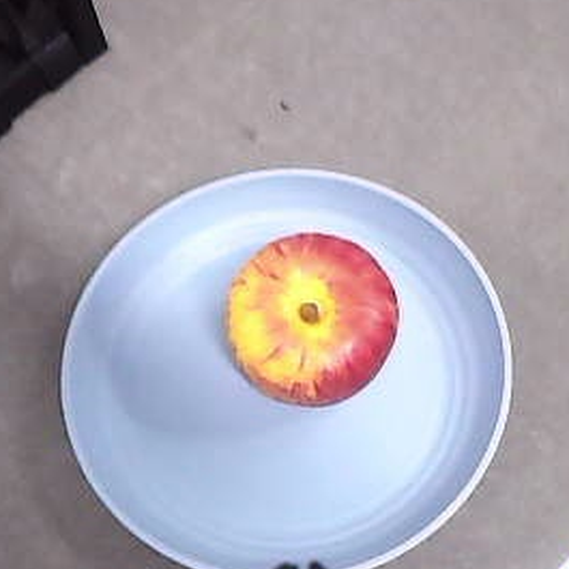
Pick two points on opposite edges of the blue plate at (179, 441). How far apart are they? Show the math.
Actual size ≈ 19.8 cm
Edge pixels: (60, 391), (510, 359)
Size in pixels = √((510 − 60)² + (391 − 359)²) = 451 px
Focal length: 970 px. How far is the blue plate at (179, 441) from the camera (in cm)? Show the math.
Distance = focal length × actual size ÷ size in pixels = 970 × 19.8 ÷ 451 = 42.6 cm
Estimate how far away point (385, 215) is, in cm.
45.7
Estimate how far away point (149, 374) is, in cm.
44.7
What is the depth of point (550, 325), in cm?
45.4
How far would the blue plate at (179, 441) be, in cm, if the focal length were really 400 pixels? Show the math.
Distance = focal length × actual size ÷ size in pixels = 400 × 19.8 ÷ 451 = 17.6 cm
